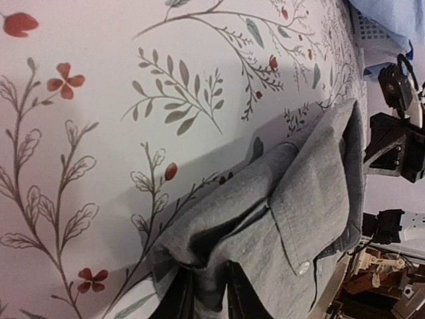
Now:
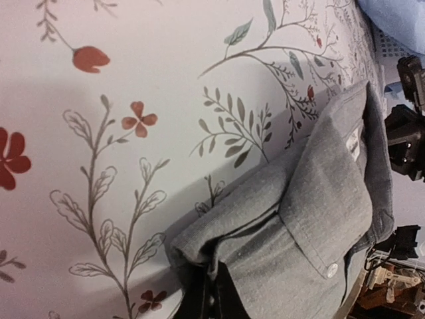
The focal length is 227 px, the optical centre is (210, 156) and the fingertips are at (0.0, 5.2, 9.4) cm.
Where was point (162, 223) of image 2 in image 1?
[93, 192]
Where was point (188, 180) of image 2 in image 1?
[121, 146]
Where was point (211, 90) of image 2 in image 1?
[147, 52]
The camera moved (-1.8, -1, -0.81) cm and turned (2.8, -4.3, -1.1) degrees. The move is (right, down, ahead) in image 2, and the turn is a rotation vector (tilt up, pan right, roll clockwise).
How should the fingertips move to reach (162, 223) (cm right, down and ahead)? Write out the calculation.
In image 1: (93, 192)
Lens distortion: too large to triangulate
Estimated depth ~ 8.3 cm
Right of the camera ~ -1.8 cm
Down from the camera ~ 2.6 cm
Offset = (right, down, depth) - fingertips = (-1.8, 2.6, 8.3) - (0.0, 5.2, 9.4) = (-1.8, -2.6, -1.1) cm
If I closed now, would that point be between the fingertips? no
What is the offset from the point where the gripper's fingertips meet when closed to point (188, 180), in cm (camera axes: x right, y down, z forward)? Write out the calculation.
In image 1: (121, 146)
Lens distortion: too large to triangulate
Estimated depth ~ 8.9 cm
Right of the camera = (x - centre x) * depth / focal length = (188 - 210) * 8.9 / 227 = -0.9 cm
Down from the camera = (y - centre y) * depth / focal length = (180 - 156) * 8.9 / 227 = 0.9 cm
Offset = (right, down, depth) - fingertips = (-0.9, 0.9, 8.9) - (0.0, 5.2, 9.4) = (-0.9, -4.3, -0.5) cm
If I closed now, would that point be between the fingertips? no
